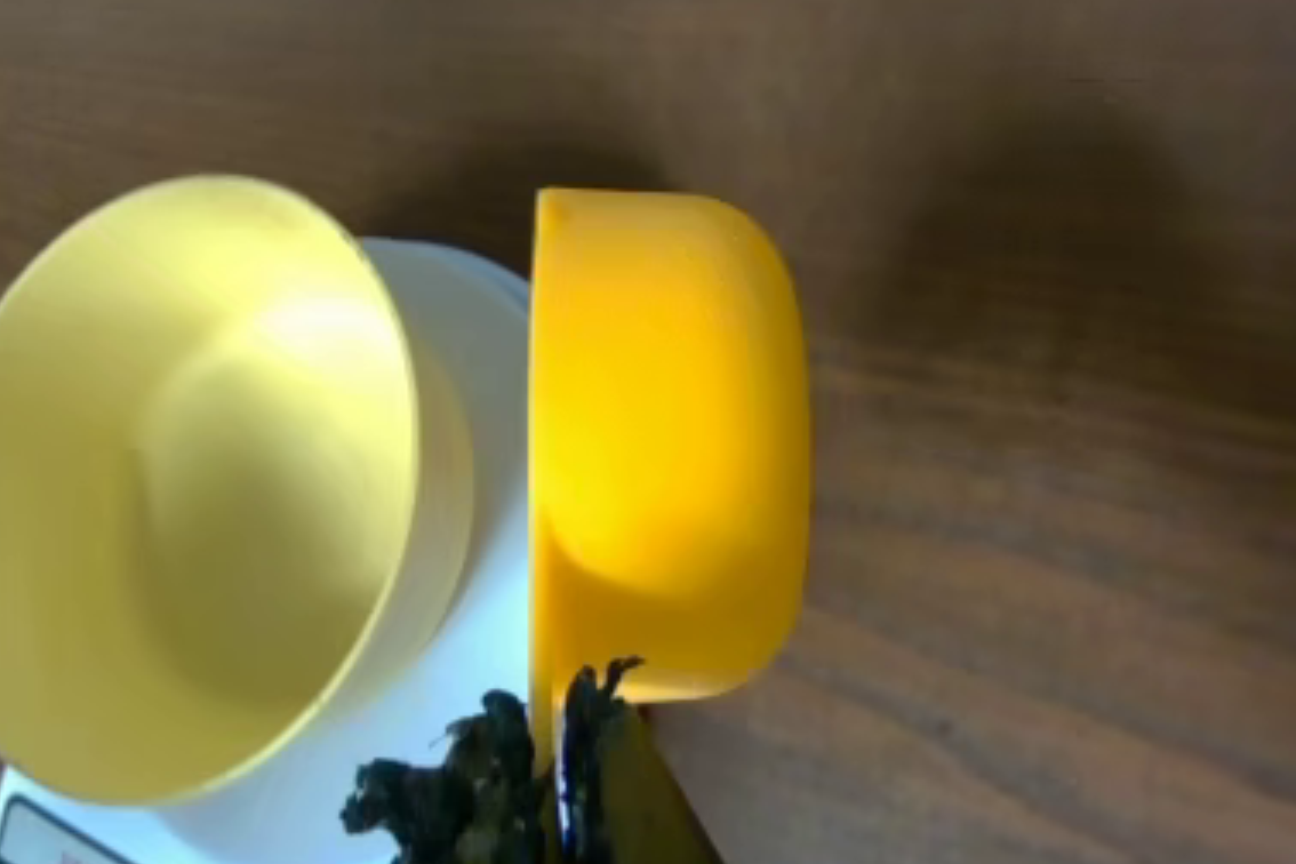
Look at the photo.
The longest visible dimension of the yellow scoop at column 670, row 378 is 63 mm.
